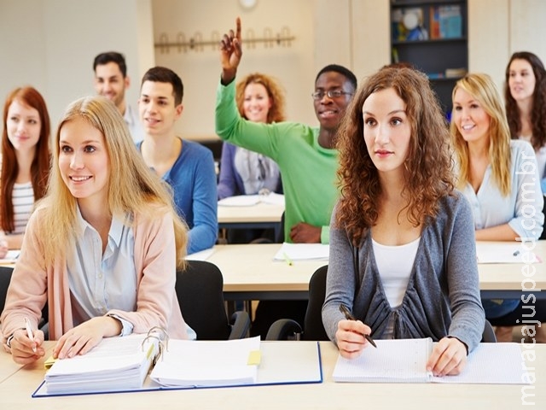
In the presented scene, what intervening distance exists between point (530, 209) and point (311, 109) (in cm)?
534

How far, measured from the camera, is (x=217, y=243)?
477 cm

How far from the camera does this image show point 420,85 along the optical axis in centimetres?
207

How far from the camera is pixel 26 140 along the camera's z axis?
140 inches

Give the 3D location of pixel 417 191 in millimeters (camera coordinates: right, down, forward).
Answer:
(404, -37, 2062)

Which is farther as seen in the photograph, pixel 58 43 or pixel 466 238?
pixel 58 43

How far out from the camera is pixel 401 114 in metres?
2.04

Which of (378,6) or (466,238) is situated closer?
(466,238)

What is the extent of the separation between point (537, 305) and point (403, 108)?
4.56 feet

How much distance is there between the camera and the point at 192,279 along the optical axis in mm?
2445

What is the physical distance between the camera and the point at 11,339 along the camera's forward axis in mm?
1972

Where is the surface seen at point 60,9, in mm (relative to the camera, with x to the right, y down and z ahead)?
(-2162, -1980, 7504)

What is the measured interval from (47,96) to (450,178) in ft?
20.4

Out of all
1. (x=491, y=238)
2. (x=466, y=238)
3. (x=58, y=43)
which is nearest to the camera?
(x=466, y=238)

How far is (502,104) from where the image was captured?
125 inches

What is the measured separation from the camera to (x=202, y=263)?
2480 mm

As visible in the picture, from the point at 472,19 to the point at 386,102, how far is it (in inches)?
236

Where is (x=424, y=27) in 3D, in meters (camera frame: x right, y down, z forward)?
(1.62, -1.89, 7.91)

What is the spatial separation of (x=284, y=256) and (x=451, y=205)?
42.7 inches

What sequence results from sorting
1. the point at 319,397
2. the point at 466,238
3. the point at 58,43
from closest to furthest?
the point at 319,397, the point at 466,238, the point at 58,43

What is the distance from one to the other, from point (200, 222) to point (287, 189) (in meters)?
0.45

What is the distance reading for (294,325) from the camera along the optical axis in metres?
2.44

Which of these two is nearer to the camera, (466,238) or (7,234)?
(466,238)
